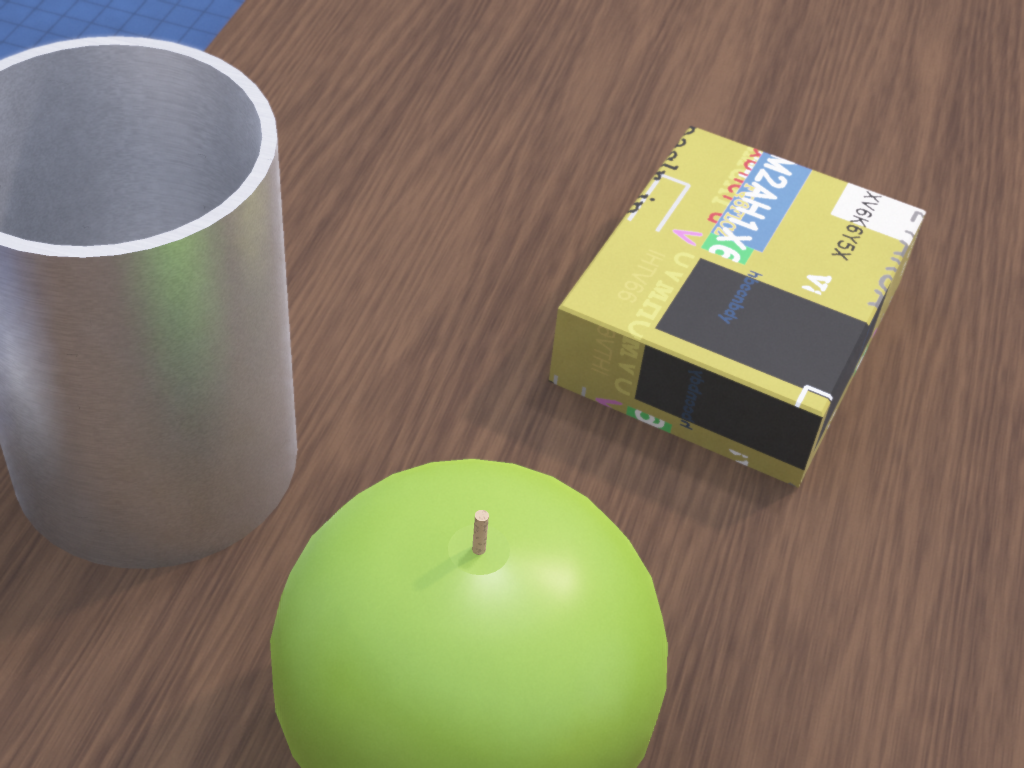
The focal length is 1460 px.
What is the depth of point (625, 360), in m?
0.372
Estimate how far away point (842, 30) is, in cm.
51.4
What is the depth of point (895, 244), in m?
0.395
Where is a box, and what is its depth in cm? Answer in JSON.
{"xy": [735, 302], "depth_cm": 37.5}
